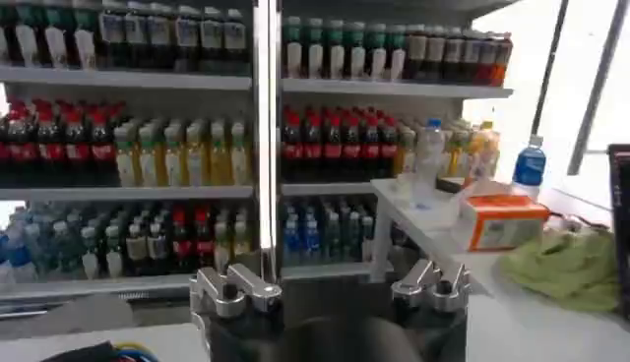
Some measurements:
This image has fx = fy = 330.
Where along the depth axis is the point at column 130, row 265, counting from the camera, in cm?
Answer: 114.5 cm.
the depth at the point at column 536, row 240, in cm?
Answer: 59.9 cm.
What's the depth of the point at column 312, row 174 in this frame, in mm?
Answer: 1187 mm.
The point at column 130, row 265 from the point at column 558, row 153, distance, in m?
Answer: 2.420 m.
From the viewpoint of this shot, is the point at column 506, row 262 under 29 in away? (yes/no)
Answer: Yes.
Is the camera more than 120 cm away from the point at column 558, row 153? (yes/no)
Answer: Yes.
